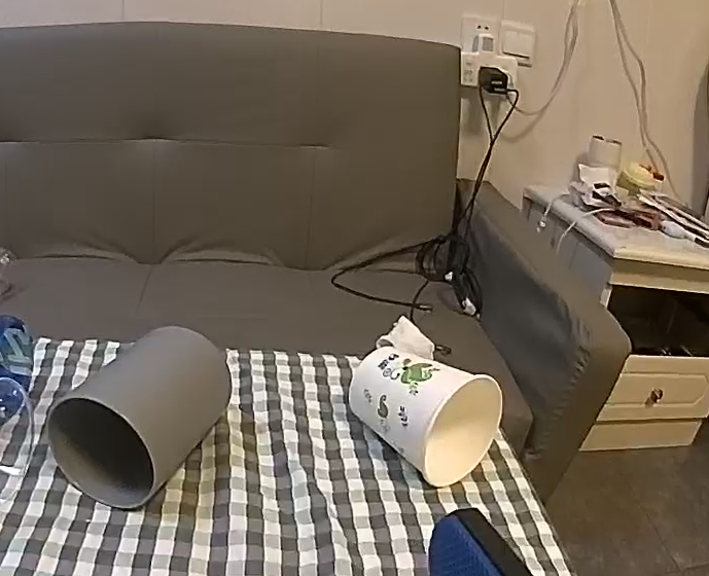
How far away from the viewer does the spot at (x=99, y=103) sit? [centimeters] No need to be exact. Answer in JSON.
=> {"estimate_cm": 107}
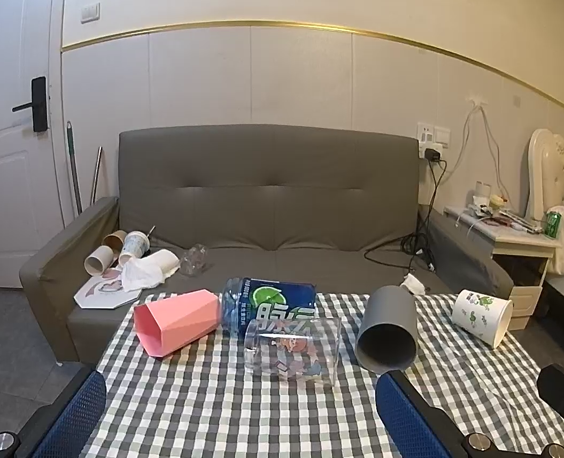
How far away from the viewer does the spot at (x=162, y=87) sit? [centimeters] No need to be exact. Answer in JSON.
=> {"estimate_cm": 114}
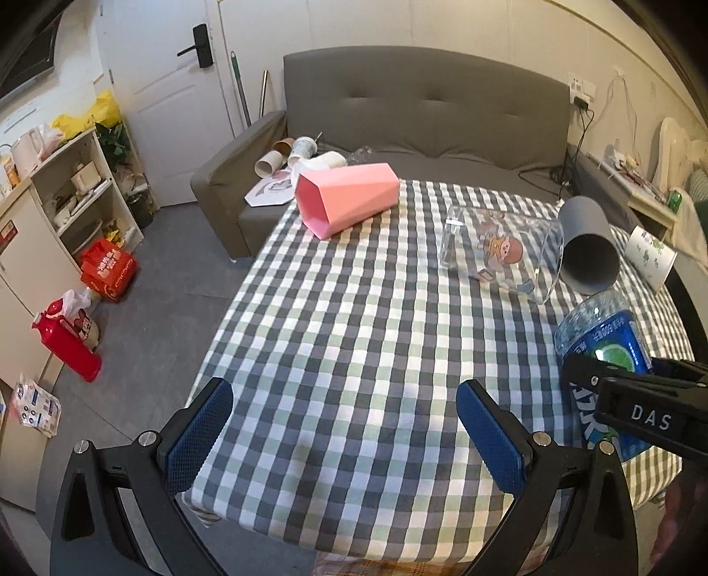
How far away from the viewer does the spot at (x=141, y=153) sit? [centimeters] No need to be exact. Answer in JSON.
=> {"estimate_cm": 119}
